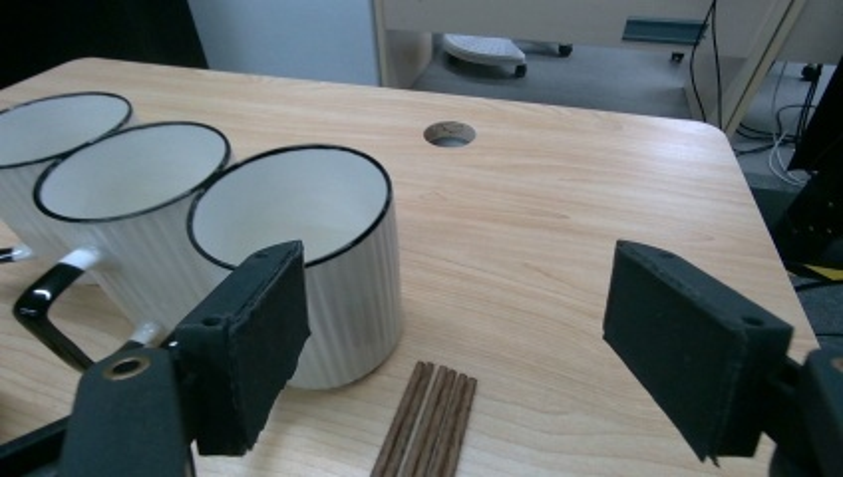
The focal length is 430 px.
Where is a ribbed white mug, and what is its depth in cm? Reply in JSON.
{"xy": [309, 193], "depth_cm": 22.8}
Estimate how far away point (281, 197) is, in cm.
22.6
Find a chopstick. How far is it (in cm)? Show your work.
Location: (438, 432)
Edge pixels: (395, 416), (463, 439)
Size in the image = sqrt((463 - 395)^2 + (439 - 416)^2) = 72 px
Actual size: about 3.4 cm
Depth = focal length * actual size / size in the image = 430 * 3.4 / 72 = 20.3 cm
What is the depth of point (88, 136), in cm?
28.4
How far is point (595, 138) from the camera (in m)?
0.402
